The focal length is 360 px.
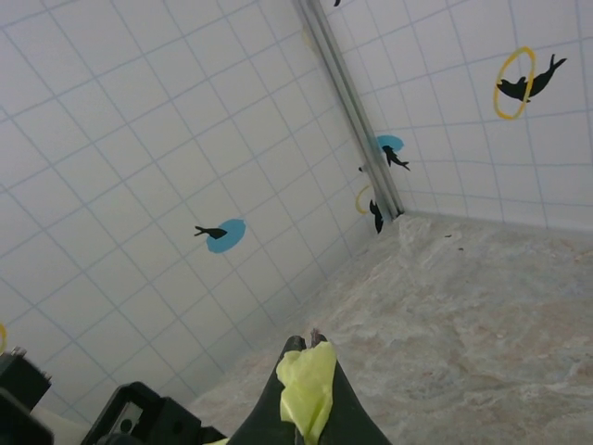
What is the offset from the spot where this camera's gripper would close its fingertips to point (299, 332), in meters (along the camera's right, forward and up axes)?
(-0.003, 0.566, -0.164)

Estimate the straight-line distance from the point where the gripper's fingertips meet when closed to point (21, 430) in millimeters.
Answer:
122

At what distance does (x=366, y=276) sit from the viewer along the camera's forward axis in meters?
0.71

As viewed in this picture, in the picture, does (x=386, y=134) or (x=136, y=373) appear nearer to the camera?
(x=136, y=373)

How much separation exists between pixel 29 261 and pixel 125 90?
297 mm

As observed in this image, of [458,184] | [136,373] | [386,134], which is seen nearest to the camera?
[136,373]

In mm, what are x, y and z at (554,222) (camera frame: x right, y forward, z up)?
(426, 600, 0)

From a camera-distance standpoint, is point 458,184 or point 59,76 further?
point 458,184

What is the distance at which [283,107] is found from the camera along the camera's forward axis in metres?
0.72

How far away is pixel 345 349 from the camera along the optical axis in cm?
57.6

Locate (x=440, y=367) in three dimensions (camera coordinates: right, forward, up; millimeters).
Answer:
(184, 471, -189)

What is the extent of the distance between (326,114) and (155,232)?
42.0 cm

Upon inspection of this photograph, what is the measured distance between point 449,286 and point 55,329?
62.6 centimetres

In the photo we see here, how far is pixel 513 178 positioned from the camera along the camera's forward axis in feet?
2.00

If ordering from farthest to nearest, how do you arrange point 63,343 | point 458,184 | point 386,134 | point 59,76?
1. point 386,134
2. point 458,184
3. point 63,343
4. point 59,76

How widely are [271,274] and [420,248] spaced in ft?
0.99

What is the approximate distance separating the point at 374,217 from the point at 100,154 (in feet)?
1.96

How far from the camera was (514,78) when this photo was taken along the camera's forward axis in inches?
20.19

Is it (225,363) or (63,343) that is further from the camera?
(225,363)

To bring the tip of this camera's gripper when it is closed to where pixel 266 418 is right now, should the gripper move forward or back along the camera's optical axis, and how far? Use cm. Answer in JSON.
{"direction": "back", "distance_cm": 3.7}

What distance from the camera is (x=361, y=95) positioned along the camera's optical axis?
76.2cm

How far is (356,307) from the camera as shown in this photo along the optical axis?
25.48 inches

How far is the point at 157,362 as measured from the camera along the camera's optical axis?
2.131ft

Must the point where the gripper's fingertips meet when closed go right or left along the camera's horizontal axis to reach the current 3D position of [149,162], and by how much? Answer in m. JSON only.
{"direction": "left", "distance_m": 0.252}

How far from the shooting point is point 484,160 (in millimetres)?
633

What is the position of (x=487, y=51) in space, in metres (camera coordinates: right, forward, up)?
(0.271, 0.518, 0.248)

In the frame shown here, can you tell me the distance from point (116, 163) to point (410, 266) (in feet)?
1.76
